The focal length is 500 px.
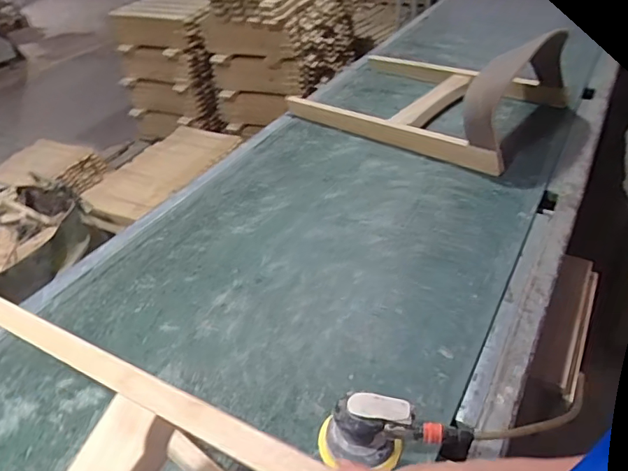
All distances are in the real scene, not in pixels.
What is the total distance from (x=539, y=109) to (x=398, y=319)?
3.301 ft

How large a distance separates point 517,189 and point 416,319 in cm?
51.5

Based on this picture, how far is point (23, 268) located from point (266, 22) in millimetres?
1328

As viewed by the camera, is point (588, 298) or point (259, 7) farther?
point (259, 7)

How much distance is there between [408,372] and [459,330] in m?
0.14

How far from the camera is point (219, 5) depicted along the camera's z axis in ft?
6.61

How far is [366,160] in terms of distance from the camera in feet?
4.51

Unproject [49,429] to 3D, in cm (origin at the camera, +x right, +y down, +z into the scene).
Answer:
(-41.1, 30.1, 77.7)

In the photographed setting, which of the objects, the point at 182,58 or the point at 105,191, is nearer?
the point at 105,191

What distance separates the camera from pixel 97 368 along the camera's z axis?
567 mm

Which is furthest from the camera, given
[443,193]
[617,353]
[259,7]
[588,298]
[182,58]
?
[182,58]

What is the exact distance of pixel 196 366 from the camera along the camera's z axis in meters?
0.87

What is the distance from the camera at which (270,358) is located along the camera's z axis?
0.86 meters

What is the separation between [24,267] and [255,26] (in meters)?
1.30

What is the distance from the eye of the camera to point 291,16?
211.0 cm

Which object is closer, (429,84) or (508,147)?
(508,147)

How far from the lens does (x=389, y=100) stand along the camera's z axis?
1681mm

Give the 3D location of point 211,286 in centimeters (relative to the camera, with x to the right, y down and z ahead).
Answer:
(-21.0, 10.4, 102.7)

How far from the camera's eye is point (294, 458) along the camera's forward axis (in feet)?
1.51

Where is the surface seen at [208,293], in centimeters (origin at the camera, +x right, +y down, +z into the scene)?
(-21.4, 11.7, 101.3)

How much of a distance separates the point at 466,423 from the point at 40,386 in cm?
70.1

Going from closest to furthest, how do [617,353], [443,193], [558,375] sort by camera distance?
[558,375] < [443,193] < [617,353]

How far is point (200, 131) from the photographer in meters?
2.29
